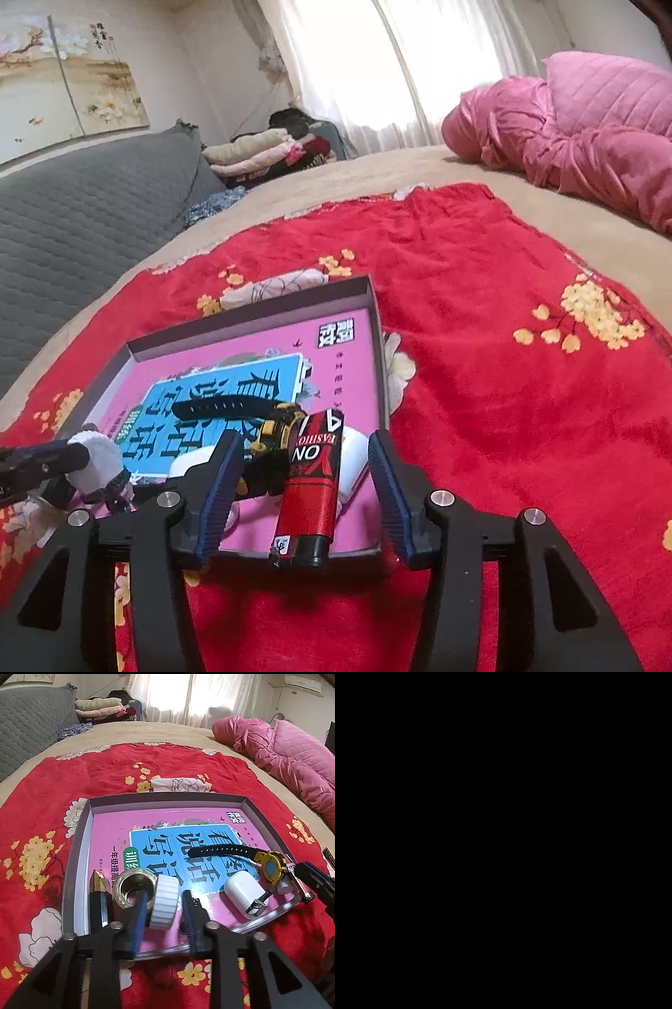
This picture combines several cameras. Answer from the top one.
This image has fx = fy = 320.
| point-to-point distance pixel (141, 428)–the red floral blanket at pixel (496, 311) (cm) | 31.9 |
| Distance (pixel (255, 175), pixel (487, 503)) (cm) | 195.5 |
| pixel (255, 175) farther than pixel (487, 503) by (cm) | 156.6 |
| the red floral blanket at pixel (496, 311) depth (from camera) (cm) | 24.1 |
| lens-to-pixel (524, 475) distance (cm) | 13.2 |
| pixel (141, 428) range from camera (cm) | 23.3 |
